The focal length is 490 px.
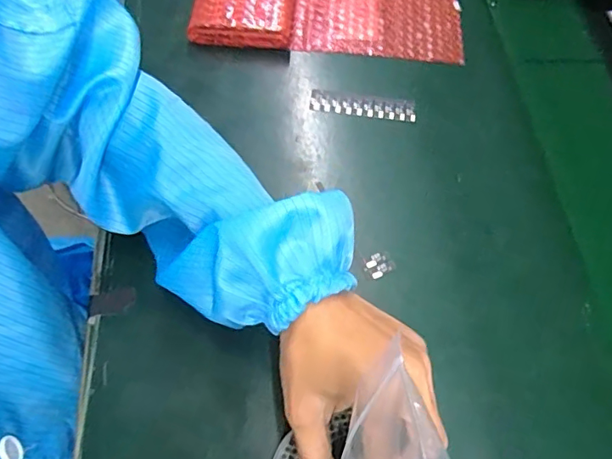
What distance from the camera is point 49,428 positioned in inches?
13.65

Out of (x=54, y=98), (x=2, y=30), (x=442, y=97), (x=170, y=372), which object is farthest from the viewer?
(x=442, y=97)

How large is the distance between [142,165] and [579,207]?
13.26 inches

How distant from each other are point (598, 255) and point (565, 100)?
0.549ft

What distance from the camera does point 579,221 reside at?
0.388 metres

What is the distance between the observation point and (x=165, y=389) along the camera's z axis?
0.348 m

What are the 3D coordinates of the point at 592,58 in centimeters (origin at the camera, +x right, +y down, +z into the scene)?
(29.9, -17.8, 49.7)

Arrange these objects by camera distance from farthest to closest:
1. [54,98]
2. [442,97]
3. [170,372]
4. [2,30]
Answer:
[442,97] > [170,372] > [54,98] > [2,30]

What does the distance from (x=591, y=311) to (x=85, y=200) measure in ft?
1.208

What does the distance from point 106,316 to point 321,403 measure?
0.609 feet

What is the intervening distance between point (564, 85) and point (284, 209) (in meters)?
0.351

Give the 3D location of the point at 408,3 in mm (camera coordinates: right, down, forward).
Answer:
(108, -235, 514)

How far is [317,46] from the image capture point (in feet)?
1.614

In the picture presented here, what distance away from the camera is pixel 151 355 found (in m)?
0.358

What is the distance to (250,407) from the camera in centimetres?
33.7

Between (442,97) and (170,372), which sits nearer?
(170,372)

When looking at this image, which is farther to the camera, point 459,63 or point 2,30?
point 459,63

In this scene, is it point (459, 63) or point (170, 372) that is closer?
point (170, 372)

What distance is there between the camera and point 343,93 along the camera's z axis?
0.464m

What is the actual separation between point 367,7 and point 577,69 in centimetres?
22.1

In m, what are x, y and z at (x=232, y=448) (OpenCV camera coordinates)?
(-0.049, 0.146, 0.328)

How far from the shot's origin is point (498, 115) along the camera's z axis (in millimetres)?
449

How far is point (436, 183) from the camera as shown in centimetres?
42.0
